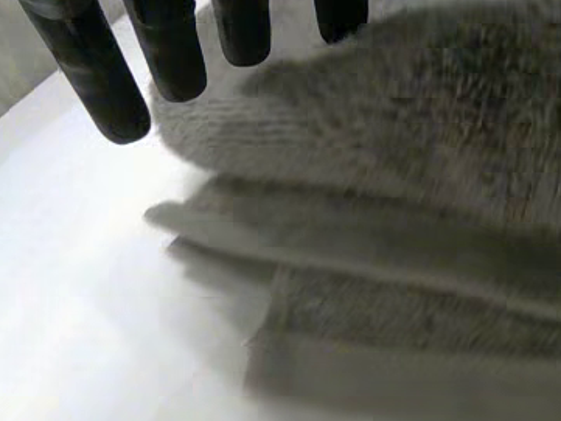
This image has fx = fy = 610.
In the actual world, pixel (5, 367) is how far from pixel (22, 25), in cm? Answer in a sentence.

Measured in 3D, the distance from pixel (5, 367) to pixel (22, 25) is 48.3 centimeters.

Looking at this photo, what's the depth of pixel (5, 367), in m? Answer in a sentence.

Pixel (5, 367) lies at roughly 0.265 meters from the camera.

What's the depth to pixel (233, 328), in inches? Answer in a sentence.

The distance from the camera to pixel (233, 328) is 8.1 inches.

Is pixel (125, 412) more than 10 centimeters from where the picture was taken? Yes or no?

yes

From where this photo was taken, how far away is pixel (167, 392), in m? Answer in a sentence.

The camera is separated from pixel (167, 392) by 0.201 meters.

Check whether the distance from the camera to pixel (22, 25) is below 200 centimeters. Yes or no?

yes

